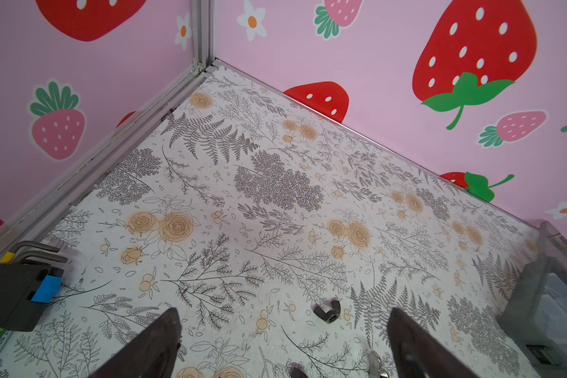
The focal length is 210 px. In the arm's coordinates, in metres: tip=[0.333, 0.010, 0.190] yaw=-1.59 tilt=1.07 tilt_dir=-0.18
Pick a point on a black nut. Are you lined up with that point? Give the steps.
Black nut: pixel (328, 317)
Where the gripper would land if it went straight down: (237, 338)
Error right in the image ~ 0.110 m
Error up in the image ~ 0.021 m
Image right, in the arm's axes = (cos(yaw), sin(yaw)) = (cos(-1.59), sin(-1.59)) = (-0.019, -1.000)
Image up, in the arm's axes = (-sin(yaw), cos(yaw)) = (1.000, -0.019)
Move = error right * image right + error up * image up = 0.110 * (-0.019, -1.000) + 0.021 * (1.000, -0.019) = (0.019, -0.110) m
New position = tip + move = (0.333, 0.010) + (0.019, -0.110) = (0.352, -0.100) m
Distance to move = sqrt(0.019**2 + (-0.110)**2) = 0.112 m
Lined up (within 0.02 m)? 0.112 >= 0.02, so no
